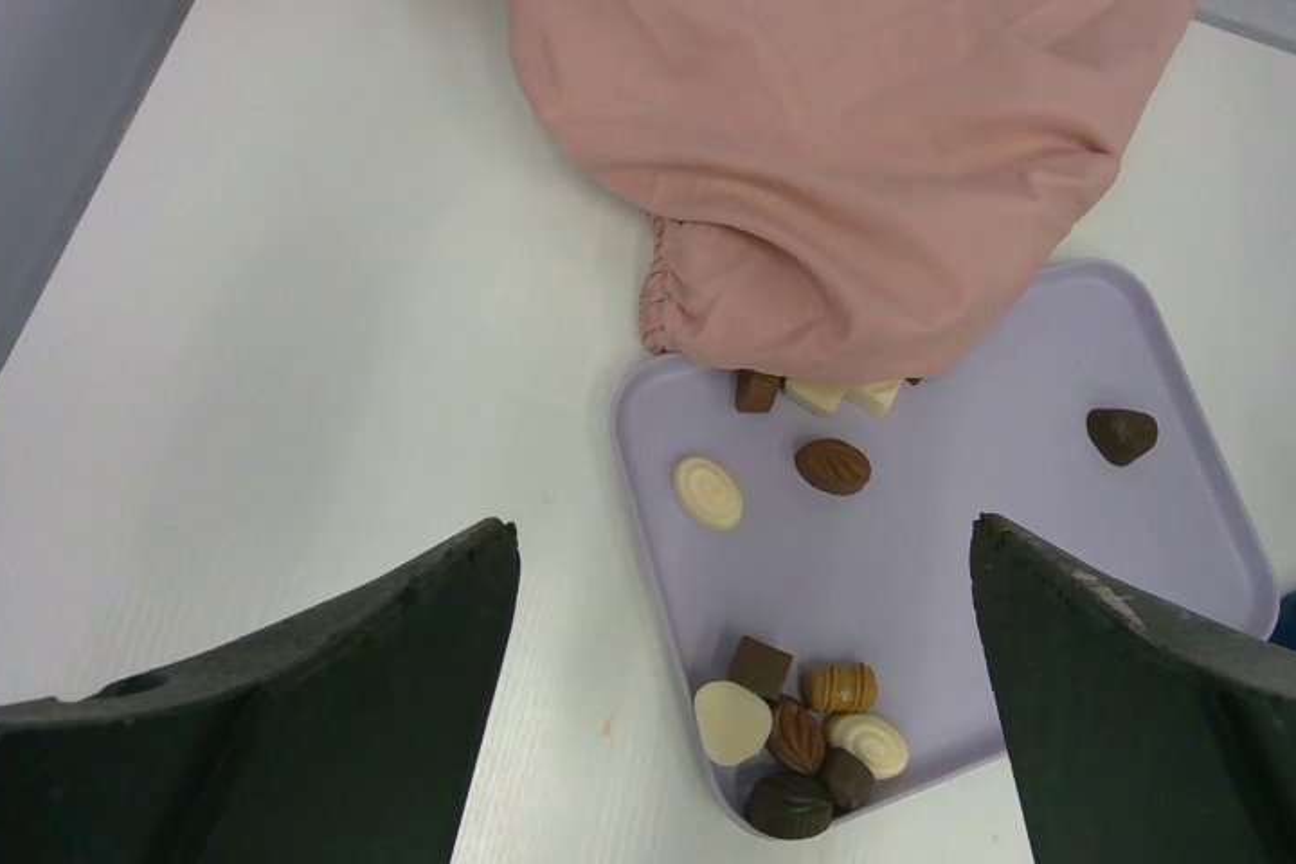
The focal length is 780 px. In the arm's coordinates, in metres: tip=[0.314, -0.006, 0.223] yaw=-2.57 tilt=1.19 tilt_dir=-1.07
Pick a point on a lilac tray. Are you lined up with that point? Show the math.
Lilac tray: at (931, 558)
Going straight down, the gripper lands at: (666, 614)
Offset right in the image ≈ 0.127 m
Offset up in the image ≈ 0.028 m
Image right, in the arm's axes = (cos(yaw), sin(yaw)) = (cos(-2.57), sin(-2.57)) = (-0.841, -0.541)
Image up, in the arm's axes = (-sin(yaw), cos(yaw)) = (0.541, -0.841)
Move = offset right * image right + offset up * image up = 0.127 * (-0.841, -0.541) + 0.028 * (0.541, -0.841) = (-0.092, -0.092) m
New position = tip + move = (0.314, -0.006) + (-0.092, -0.092) = (0.222, -0.098) m
Length of the move = sqrt((-0.092)^2 + (-0.092)^2) = 0.130 m
Lined up (within 0.02 m)? 0.130 >= 0.02, so no
